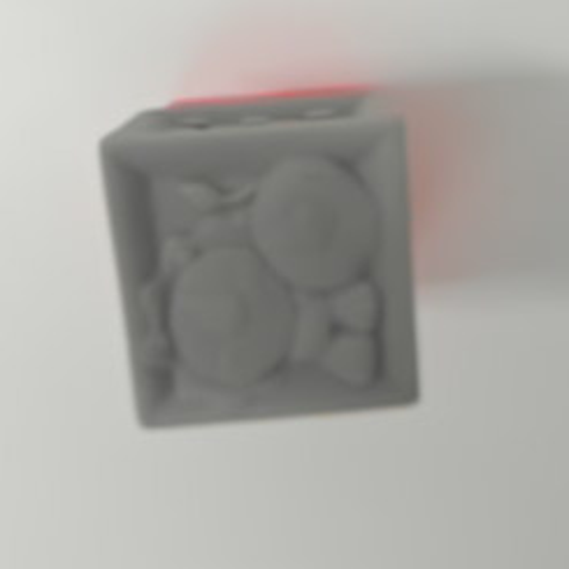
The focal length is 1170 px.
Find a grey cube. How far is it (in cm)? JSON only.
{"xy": [256, 210], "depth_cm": 21.4}
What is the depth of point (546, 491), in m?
0.339
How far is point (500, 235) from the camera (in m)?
0.318
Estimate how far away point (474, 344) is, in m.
0.327
